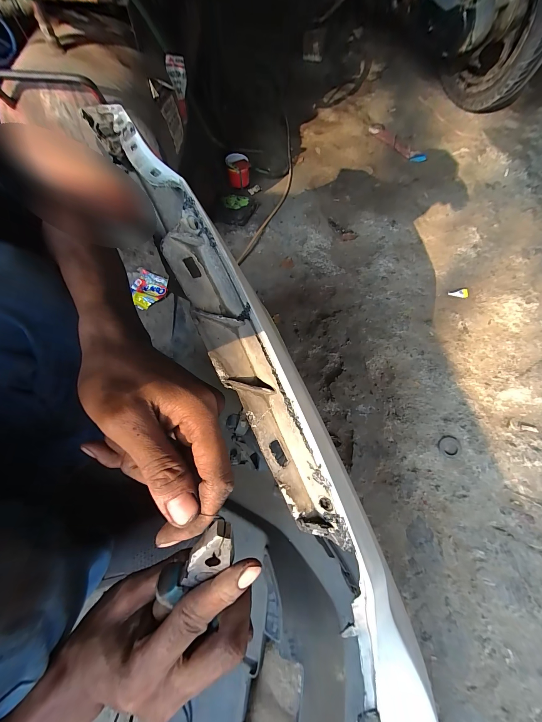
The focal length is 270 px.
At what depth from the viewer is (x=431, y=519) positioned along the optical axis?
519 millimetres

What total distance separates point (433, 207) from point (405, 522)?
92.8cm

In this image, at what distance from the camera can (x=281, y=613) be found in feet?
1.410

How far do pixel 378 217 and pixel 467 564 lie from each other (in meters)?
0.915

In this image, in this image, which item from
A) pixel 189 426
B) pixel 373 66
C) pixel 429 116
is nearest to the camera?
pixel 189 426

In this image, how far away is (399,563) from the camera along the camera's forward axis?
0.487m

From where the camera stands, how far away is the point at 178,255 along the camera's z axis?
0.189 metres

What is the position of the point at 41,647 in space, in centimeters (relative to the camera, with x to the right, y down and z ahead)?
(-14.5, 18.2, 17.2)

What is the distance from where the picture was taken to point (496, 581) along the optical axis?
476 mm

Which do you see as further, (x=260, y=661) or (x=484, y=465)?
(x=484, y=465)

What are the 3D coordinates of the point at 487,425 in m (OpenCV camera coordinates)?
(0.470, 0.141, 0.589)

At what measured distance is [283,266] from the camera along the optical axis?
82.7 centimetres

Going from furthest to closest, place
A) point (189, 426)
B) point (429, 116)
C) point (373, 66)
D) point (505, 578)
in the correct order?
point (373, 66), point (429, 116), point (505, 578), point (189, 426)

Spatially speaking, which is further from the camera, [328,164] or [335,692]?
[328,164]

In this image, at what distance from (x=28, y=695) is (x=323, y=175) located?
121.2cm

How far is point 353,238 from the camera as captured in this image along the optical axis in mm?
857

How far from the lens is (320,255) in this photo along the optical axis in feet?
2.659

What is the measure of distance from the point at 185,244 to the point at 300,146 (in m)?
1.168

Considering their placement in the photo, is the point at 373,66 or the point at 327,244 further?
the point at 373,66

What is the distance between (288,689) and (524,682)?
37.1 centimetres

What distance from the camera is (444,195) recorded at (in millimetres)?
892

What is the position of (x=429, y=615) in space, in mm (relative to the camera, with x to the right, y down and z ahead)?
(269, 434, 461)

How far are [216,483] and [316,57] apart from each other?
6.219ft
